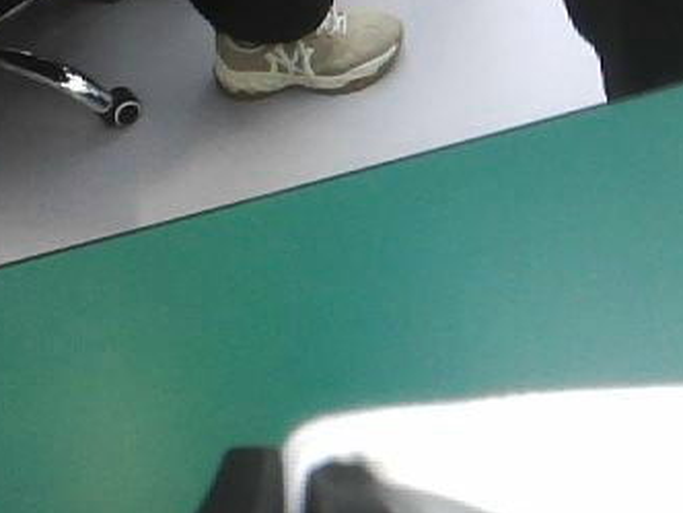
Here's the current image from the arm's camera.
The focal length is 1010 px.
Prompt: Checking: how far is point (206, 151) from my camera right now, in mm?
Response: I'd estimate 1572 mm.

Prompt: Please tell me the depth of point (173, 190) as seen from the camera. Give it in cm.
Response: Close to 155.1 cm.

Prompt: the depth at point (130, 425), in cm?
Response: Estimated at 40.3 cm.

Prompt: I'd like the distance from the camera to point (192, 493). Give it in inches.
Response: Depth: 15.0 in.

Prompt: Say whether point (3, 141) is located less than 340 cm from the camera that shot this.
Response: Yes.

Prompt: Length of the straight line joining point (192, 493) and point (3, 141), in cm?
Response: 144.0 cm

